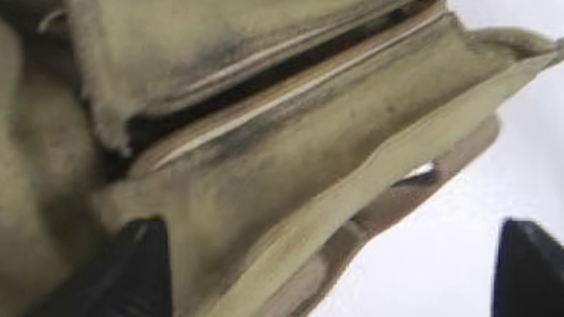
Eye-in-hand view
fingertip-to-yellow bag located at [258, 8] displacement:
19 millimetres to the left / 22 millimetres up / 88 millimetres forward
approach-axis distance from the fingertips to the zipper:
93 millimetres
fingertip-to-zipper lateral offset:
11 millimetres to the left
